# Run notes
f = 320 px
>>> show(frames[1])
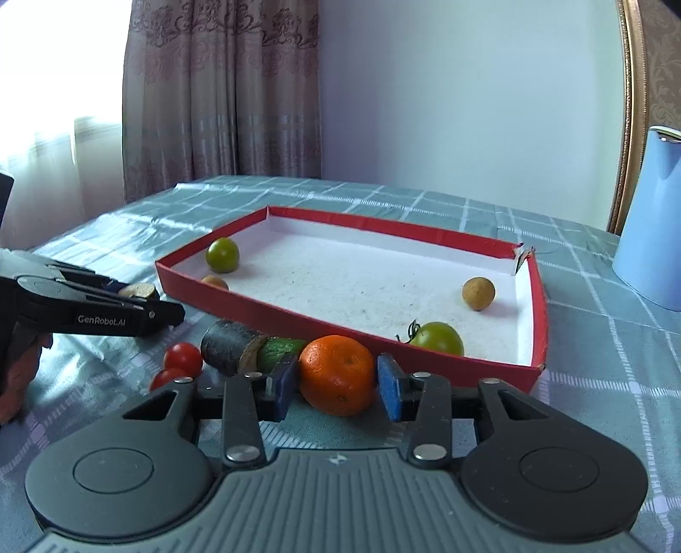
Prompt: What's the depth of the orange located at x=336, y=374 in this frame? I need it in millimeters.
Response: about 129 millimeters

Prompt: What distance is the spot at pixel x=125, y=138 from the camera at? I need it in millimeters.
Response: about 737 millimeters

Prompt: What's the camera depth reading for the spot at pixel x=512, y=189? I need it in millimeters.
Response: about 946 millimeters

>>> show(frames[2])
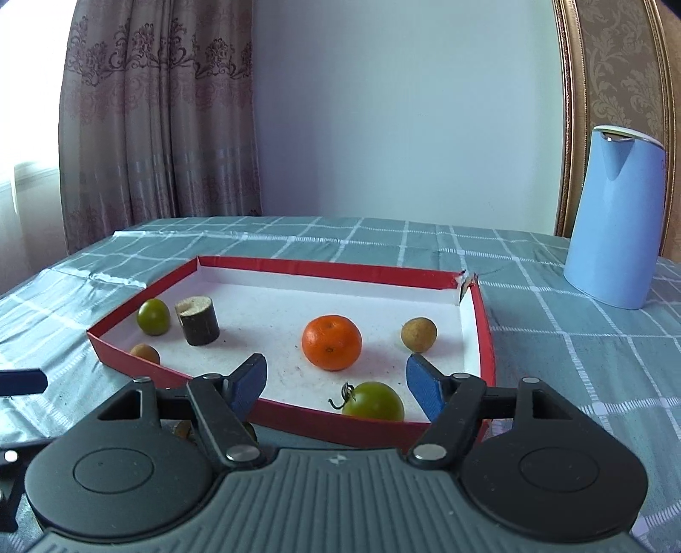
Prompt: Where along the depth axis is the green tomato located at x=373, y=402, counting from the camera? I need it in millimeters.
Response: about 166 millimeters

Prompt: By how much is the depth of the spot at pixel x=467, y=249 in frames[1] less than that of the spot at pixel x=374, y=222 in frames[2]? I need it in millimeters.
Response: 312 millimeters

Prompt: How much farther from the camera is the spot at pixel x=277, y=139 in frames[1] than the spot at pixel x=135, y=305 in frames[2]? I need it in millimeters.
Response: 985 millimeters

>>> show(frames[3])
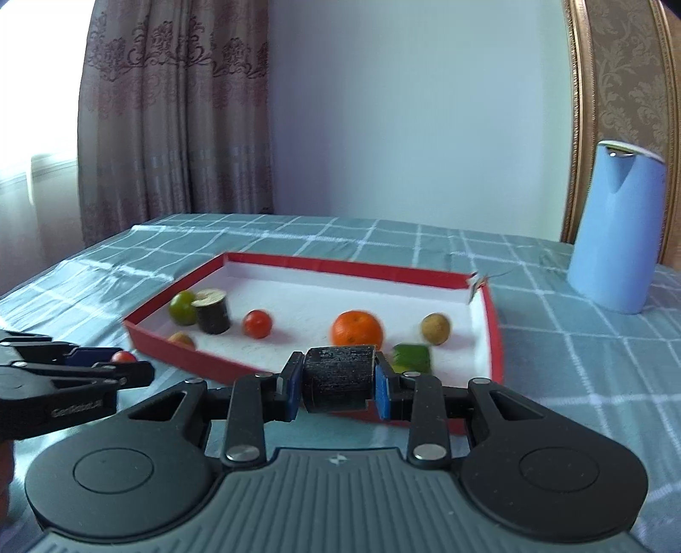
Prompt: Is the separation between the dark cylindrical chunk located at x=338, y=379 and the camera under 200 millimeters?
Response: yes

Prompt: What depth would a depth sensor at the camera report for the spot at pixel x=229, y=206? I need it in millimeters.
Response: about 1319 millimeters

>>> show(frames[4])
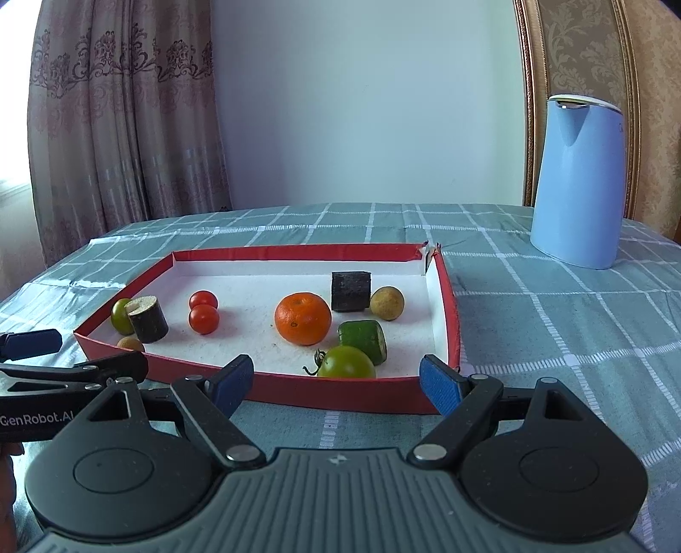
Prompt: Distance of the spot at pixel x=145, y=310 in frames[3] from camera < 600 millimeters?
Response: yes

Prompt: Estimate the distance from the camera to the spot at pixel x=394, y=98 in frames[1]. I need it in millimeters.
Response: about 1084 millimeters

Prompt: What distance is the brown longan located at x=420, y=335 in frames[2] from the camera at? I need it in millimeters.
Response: about 241 millimeters

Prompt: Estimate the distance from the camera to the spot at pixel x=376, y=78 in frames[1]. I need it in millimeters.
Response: about 1086 millimeters

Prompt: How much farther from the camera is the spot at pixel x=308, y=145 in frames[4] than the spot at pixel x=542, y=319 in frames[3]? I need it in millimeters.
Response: 848 millimeters

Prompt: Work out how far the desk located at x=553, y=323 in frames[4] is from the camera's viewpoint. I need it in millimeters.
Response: about 240 millimeters

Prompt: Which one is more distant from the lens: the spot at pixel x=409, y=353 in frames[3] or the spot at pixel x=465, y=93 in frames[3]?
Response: the spot at pixel x=465, y=93 in frames[3]

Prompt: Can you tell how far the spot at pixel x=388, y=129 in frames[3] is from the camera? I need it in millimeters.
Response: about 1080 millimeters

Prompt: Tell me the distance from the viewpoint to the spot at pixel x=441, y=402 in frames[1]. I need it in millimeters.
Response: about 77 millimeters

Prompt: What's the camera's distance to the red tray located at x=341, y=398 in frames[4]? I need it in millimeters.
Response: about 178 millimeters

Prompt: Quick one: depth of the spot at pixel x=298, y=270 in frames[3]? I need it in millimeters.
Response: about 387 millimeters

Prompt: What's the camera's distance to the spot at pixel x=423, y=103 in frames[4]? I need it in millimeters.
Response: about 925 millimeters

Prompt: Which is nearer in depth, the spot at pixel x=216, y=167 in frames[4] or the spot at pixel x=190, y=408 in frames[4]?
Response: the spot at pixel x=190, y=408 in frames[4]

